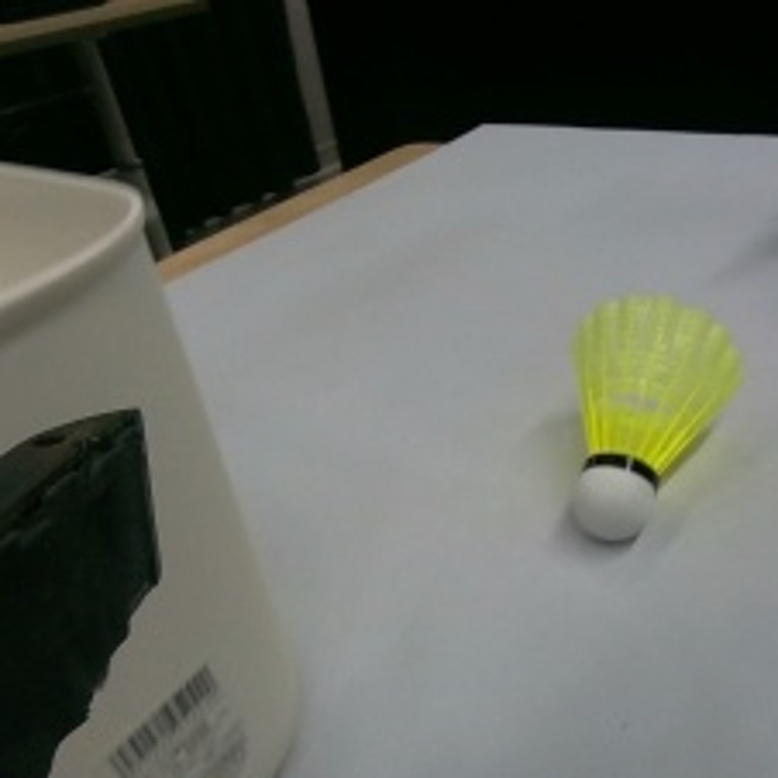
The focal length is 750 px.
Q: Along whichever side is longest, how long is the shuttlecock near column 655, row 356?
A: 71 millimeters
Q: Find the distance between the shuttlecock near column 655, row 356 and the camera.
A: 265 millimeters
